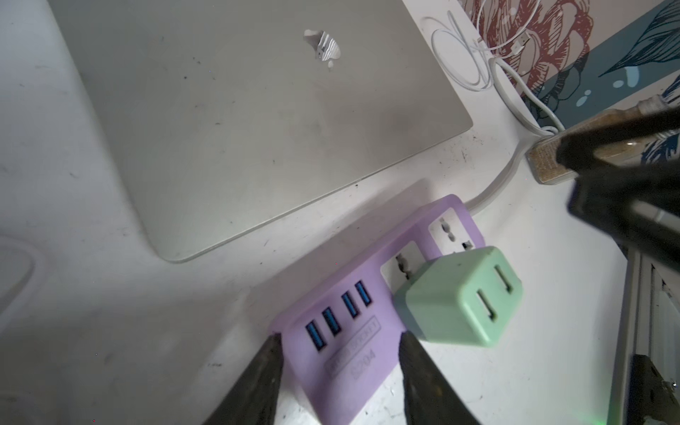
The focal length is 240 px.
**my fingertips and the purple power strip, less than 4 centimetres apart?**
yes

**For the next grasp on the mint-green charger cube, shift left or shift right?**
right

